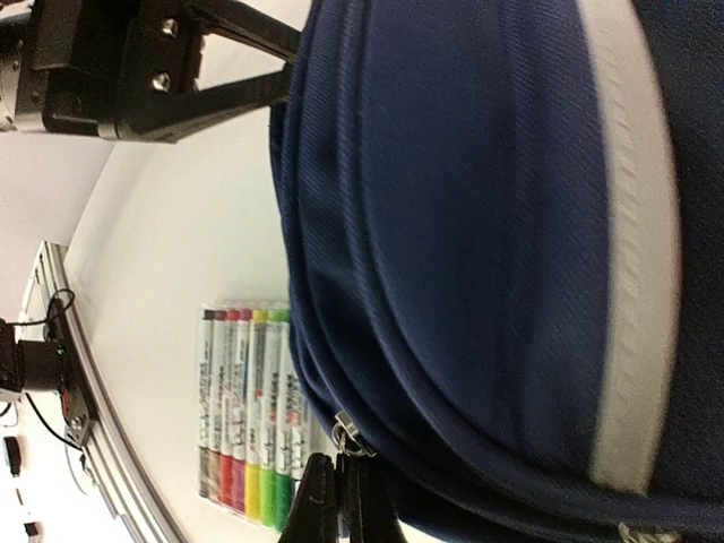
Say how far the surface at [511, 283] is from the surface at [368, 128].
[1] 0.9 cm
[2] 4.2 cm
[3] 9.0 cm
[4] 2.0 cm
=> [2] 4.2 cm
The surface at [368, 128] is how far from the camera?
[1] 7.7 cm
[2] 3.9 cm
=> [1] 7.7 cm
How much greater is the camera distance to the surface at [45, 172] than to the surface at [250, 427]?
[1] 16.0 cm
[2] 23.9 cm
[3] 10.8 cm
[4] 35.5 cm
=> [1] 16.0 cm
does the surface at [25, 178] exceed 90 cm in distance from the camera
[1] No
[2] Yes
=> [1] No
Give me the depth of the surface at [458, 221].
[1] 7.0 cm
[2] 4.5 cm
[3] 2.8 cm
[4] 11.1 cm
=> [1] 7.0 cm
